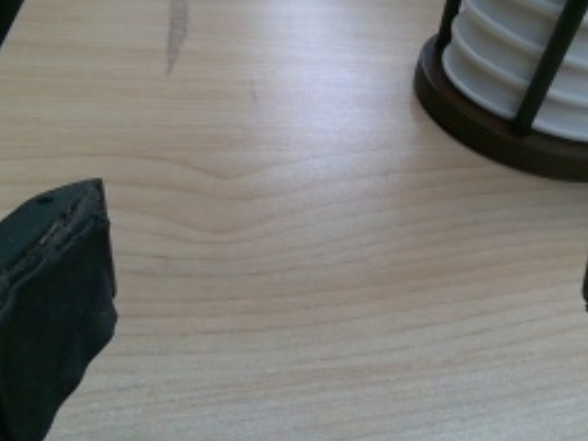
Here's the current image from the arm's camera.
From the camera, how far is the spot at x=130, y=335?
I'd estimate 14.0 cm.

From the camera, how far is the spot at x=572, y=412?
I'd estimate 13.7 cm.

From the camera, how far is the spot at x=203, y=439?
I'd estimate 12.4 cm.

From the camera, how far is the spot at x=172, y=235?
I'd estimate 16.4 cm.

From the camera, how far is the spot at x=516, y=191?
I'd estimate 19.4 cm.

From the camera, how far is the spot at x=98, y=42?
I'd estimate 23.7 cm.

